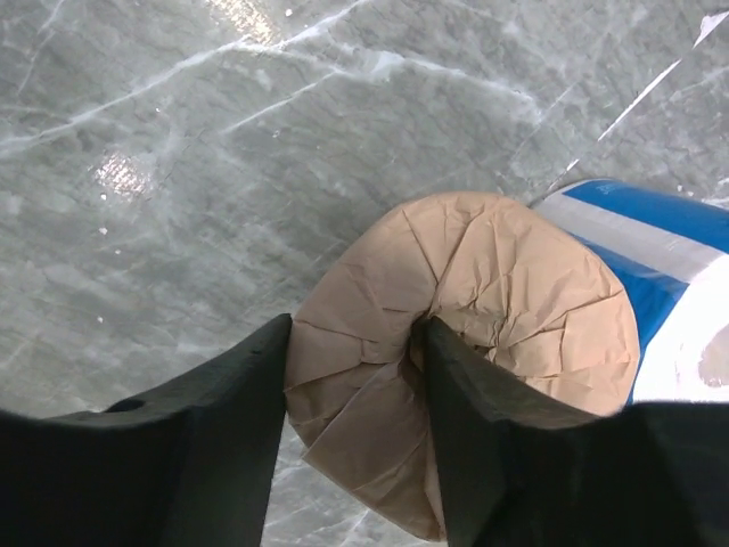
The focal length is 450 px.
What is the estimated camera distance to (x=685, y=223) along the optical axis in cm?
18.3

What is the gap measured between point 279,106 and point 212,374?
0.475 feet

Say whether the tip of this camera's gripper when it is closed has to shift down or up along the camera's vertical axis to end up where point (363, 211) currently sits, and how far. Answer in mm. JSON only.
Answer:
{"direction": "up", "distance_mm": 49}

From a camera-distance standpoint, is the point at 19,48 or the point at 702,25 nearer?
the point at 19,48

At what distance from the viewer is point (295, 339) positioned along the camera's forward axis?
0.130 m

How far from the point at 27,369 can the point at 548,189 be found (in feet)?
0.933

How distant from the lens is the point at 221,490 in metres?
0.081

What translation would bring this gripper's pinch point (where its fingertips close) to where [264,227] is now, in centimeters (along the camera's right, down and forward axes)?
(-4.8, -4.0, 7.0)

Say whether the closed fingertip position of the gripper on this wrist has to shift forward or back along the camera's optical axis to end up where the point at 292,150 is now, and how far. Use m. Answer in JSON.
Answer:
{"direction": "forward", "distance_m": 0.060}

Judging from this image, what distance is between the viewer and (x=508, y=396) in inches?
3.22

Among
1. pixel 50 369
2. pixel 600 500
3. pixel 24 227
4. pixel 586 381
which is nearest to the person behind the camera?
pixel 600 500

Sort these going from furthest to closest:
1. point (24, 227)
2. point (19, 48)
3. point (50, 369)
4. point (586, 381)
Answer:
1. point (50, 369)
2. point (24, 227)
3. point (19, 48)
4. point (586, 381)

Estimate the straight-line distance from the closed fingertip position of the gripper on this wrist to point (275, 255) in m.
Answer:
0.091

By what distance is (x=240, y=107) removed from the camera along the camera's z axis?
0.198 m

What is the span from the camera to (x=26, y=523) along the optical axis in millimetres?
42

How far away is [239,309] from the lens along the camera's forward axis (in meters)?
0.230

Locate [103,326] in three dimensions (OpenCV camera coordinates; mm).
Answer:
(-131, 27, 215)

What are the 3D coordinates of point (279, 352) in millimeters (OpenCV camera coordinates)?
(-26, 23, 124)

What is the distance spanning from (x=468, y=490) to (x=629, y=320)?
0.295ft

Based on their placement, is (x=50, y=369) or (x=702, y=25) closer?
(x=50, y=369)

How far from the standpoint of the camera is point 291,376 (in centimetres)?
12.9

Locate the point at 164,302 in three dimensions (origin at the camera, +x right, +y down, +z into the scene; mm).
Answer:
(-102, 15, 219)

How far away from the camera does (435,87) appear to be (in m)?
0.217

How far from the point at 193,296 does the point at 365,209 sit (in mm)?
96

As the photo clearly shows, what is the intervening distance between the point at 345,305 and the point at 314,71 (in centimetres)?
12.4

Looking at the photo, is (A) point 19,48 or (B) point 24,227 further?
(B) point 24,227

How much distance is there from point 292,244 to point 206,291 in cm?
4.8
